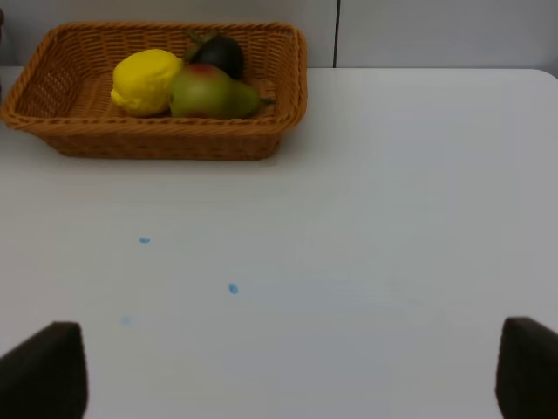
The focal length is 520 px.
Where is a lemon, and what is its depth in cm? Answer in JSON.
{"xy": [143, 80], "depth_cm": 53.2}
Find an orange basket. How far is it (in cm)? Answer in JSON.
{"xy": [156, 140], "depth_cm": 51.6}
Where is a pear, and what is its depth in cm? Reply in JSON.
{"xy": [210, 92], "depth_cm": 50.8}
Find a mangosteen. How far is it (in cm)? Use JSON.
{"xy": [217, 52], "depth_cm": 55.9}
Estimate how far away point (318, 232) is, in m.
0.48
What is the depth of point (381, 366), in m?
0.39
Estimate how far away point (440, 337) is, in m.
0.41
